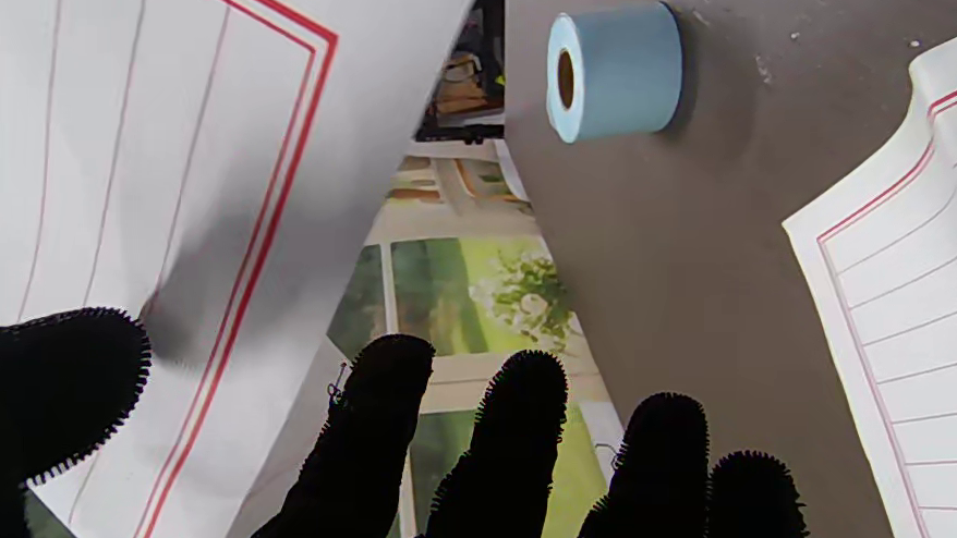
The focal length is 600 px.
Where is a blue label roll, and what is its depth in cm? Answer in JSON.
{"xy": [613, 73], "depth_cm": 37.0}
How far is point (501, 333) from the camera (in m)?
0.667
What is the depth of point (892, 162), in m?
0.214
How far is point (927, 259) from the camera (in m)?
0.205
